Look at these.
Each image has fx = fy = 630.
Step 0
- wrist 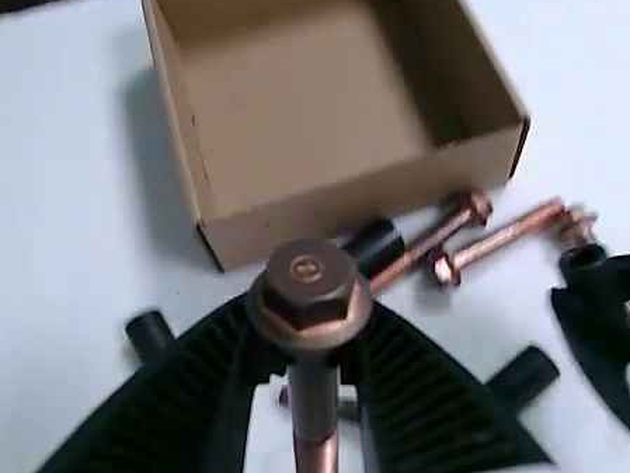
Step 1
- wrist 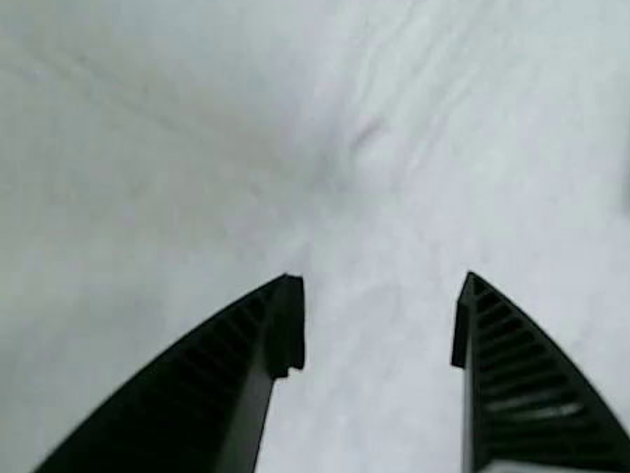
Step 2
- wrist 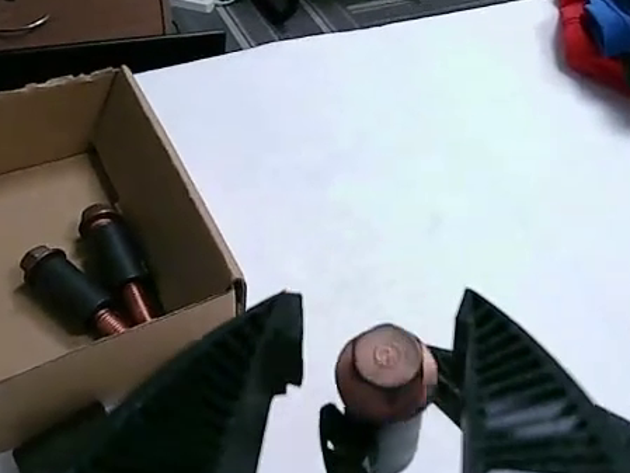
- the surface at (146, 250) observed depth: 13.3 inches
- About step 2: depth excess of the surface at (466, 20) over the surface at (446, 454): 9.2 inches
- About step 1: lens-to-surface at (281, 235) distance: 6.5 inches
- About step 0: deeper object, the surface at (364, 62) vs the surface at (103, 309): The surface at (364, 62)
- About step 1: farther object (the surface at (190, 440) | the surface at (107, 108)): The surface at (107, 108)
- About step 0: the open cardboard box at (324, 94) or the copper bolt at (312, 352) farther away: The open cardboard box
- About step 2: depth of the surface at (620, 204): 15.1 inches
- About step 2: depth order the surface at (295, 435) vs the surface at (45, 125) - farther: The surface at (45, 125)
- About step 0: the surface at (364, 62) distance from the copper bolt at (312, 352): 11.5 inches
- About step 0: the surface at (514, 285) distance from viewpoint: 11.8 inches
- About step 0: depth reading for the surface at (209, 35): 15.4 inches
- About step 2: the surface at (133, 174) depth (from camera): 13.7 inches
